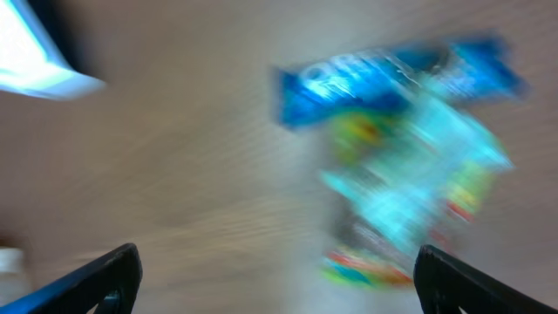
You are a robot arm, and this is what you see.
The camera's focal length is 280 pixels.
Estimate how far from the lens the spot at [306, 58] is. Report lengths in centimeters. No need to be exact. 28 centimeters
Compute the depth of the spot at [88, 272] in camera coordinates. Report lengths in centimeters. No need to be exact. 7 centimeters
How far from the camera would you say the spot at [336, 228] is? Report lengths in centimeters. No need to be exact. 31 centimeters
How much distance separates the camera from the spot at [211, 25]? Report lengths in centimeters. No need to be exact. 30 centimeters
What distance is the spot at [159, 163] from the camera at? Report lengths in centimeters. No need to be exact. 35 centimeters
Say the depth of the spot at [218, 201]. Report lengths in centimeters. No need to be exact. 34 centimeters
